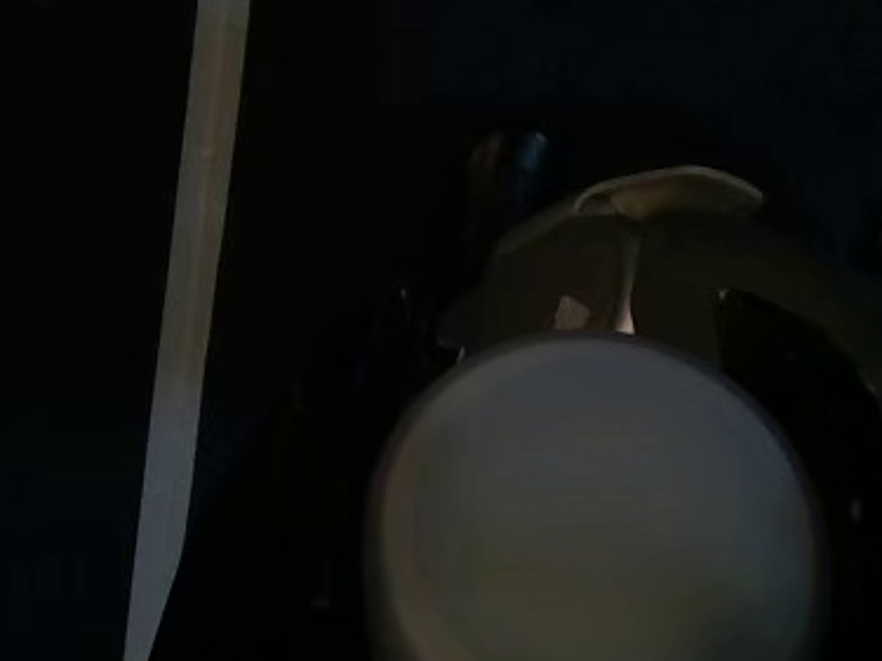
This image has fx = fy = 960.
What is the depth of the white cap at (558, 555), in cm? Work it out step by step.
True span ≈ 3.6 cm
Edges: (365, 555), (829, 555)
Span in pixels = 829 − 365 = 464 px
Depth = focal length × true span / span in pixels = 960 × 3.6 / 464 = 7.4 cm
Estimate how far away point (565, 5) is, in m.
0.58
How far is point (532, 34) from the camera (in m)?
0.59
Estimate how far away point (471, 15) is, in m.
0.58
